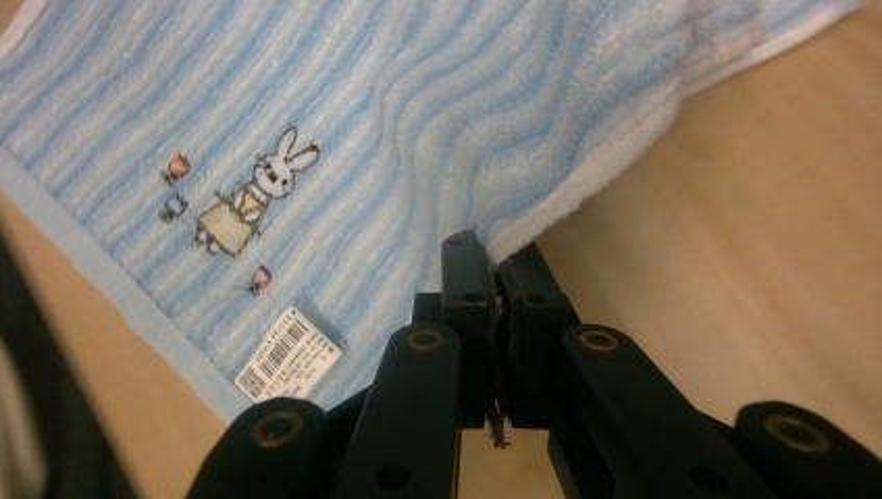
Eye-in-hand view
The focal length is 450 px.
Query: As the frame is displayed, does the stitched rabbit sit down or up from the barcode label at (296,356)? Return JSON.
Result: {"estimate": "up"}
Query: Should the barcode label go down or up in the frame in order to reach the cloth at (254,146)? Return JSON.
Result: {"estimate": "up"}
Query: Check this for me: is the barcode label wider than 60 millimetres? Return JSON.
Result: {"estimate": false}
